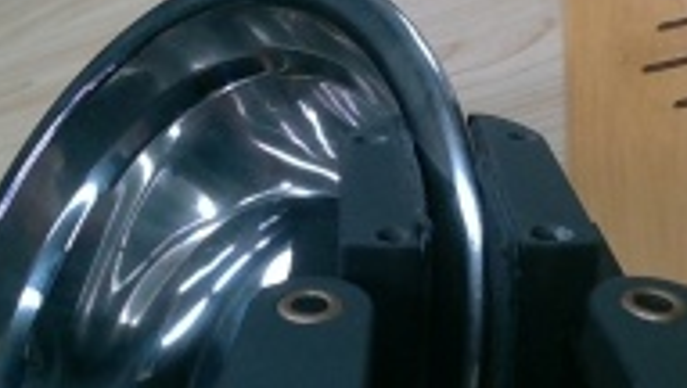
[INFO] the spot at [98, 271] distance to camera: 0.20 meters
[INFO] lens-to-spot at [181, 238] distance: 0.19 meters
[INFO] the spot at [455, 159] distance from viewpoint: 0.10 meters
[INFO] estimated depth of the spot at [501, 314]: 0.08 meters
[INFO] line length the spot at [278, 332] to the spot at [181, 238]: 0.13 meters
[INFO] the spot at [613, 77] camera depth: 0.22 meters
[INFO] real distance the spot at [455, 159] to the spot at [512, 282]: 0.02 meters
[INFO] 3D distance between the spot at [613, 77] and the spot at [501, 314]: 0.15 meters
